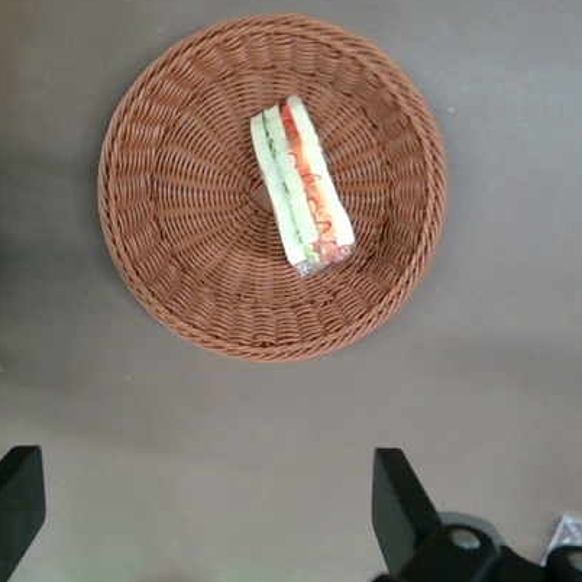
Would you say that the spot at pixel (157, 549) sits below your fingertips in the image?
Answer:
yes
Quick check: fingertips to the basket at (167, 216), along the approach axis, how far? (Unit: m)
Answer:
around 0.375 m
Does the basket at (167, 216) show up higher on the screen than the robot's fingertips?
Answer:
yes
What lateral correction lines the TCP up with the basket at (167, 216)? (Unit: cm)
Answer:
left 6.7 cm
